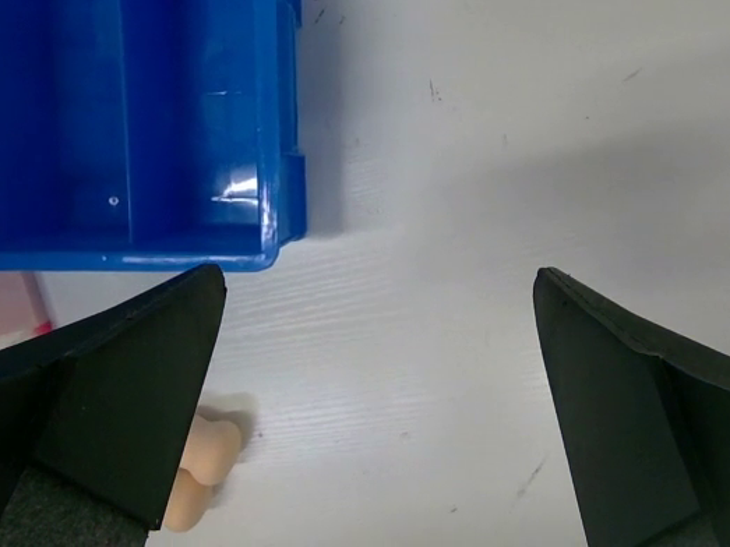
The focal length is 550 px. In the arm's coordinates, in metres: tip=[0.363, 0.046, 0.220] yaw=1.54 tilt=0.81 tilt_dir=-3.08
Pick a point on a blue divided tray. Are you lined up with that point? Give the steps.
Blue divided tray: pixel (126, 138)
Going straight down, the gripper lands at: (421, 218)
Gap right in the image ≈ -0.157 m
Gap up in the image ≈ 0.046 m
Image right, in the arm's axes = (cos(yaw), sin(yaw)) = (cos(1.54), sin(1.54)) = (0.031, 1.000)
Image up, in the arm's axes = (-sin(yaw), cos(yaw)) = (-1.000, 0.031)
Move = gap right × image right + gap up × image up = -0.157 × (0.031, 1.000) + 0.046 × (-1.000, 0.031) = (-0.051, -0.156) m
Target = tip + move = (0.363, 0.046) + (-0.051, -0.156) = (0.312, -0.110) m
Distance to move = √((-0.051)² + (-0.156)²) = 0.164 m
Lined up (within 0.02 m)? 0.164 ≥ 0.02, so no
